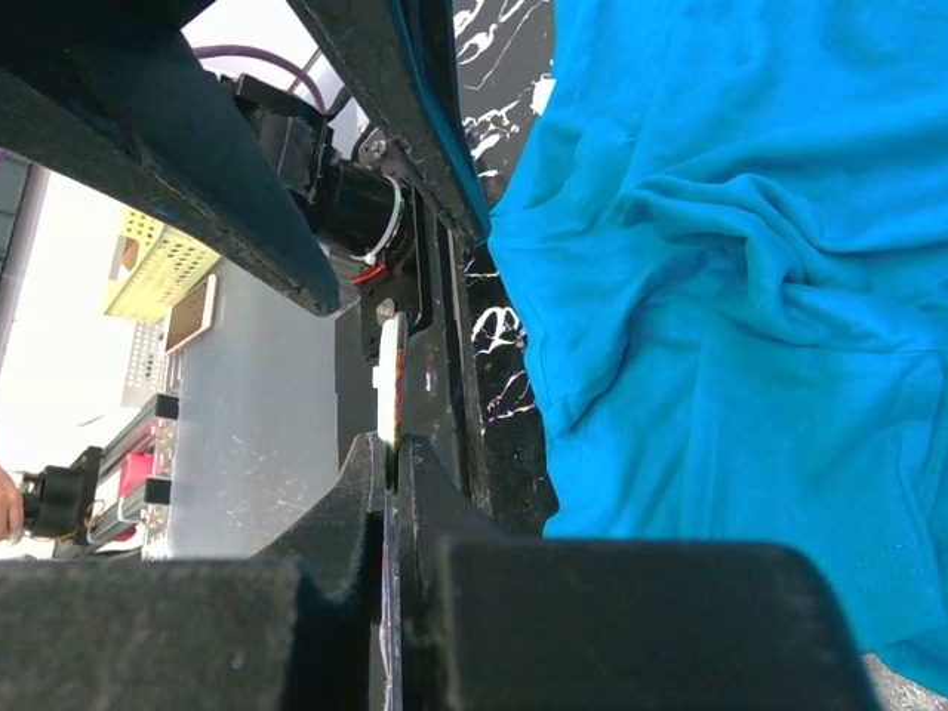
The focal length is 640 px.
The remaining forward travel before the fingers are even with the cloth near (763, 214) is 7 cm.
Laterally, the cloth near (763, 214) lies away from the gripper tips by 12 cm to the right.
